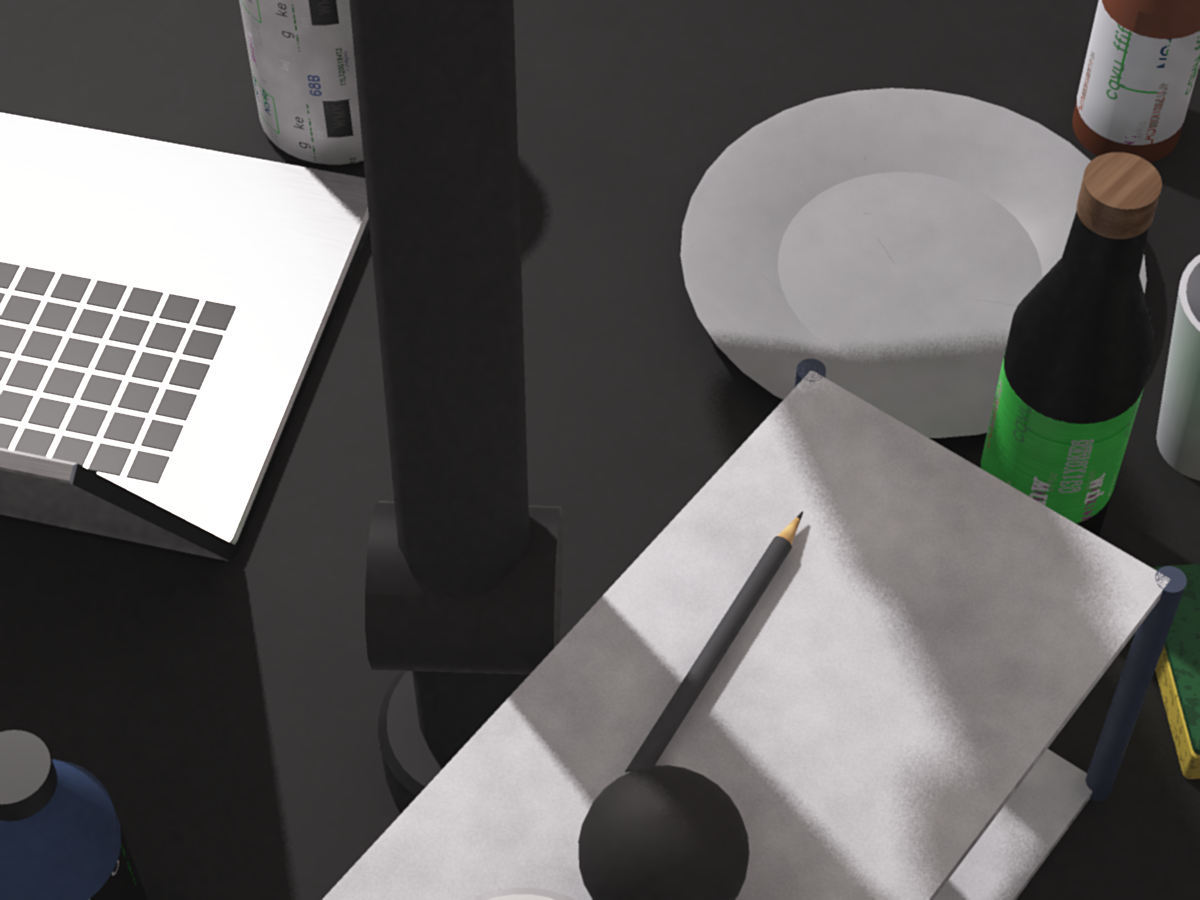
<question>The bottle located at x=1080, y=352 is how far from the pen located at x=714, y=649 in centimetres?</question>
<answer>It comes to 21.7 centimeters.</answer>
<question>Give me the direct distance from the spot at pixel x=739, y=277 to the ball located at x=663, y=839. [centimetres]</question>
<answer>Just about 46.8 centimeters.</answer>
<question>What is the distance between the camera and the pen located at x=714, y=649 in centimetres?</question>
<answer>Maybe 83.6 centimeters.</answer>
<question>Between the plate located at x=881, y=247 and the ball located at x=663, y=839, which is nearer the lens?</question>
<answer>The ball is closest.</answer>
<question>Tell me the distance between the camera and the spot at pixel x=1100, y=62. [centimetres]</question>
<answer>Looks like 117.5 centimeters.</answer>
